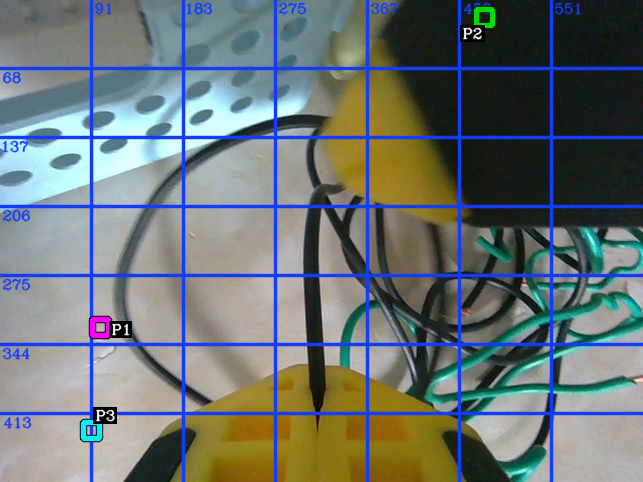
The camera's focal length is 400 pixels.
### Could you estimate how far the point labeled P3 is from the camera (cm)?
12.2 cm

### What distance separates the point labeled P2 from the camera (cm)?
5.0 cm

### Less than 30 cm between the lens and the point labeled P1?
yes

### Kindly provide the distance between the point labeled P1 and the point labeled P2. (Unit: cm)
13.6 cm

